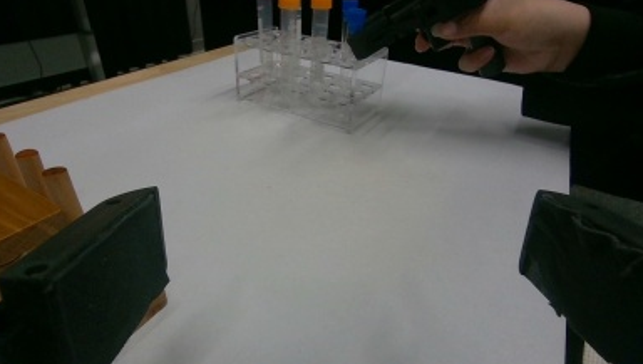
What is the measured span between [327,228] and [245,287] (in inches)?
2.91

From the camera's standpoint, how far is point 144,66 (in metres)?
2.37

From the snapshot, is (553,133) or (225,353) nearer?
(225,353)

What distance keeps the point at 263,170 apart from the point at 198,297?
5.50 inches

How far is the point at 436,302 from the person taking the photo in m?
0.21

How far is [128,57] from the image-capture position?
7.367 feet

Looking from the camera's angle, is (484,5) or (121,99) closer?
(484,5)

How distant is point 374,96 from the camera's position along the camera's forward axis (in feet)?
1.59

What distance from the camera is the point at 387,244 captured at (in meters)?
0.25

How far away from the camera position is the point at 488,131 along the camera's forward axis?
0.41m

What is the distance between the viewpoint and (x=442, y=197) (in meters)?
0.30

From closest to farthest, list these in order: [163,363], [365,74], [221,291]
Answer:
[163,363], [221,291], [365,74]

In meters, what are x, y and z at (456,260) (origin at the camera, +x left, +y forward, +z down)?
(-0.088, 0.240, 0.052)

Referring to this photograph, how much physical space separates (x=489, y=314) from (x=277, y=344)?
0.12 meters

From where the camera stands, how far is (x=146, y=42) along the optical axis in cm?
231.7

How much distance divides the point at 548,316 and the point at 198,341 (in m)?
0.19

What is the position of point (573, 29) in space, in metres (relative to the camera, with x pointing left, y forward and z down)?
(-0.216, 0.321, -0.131)
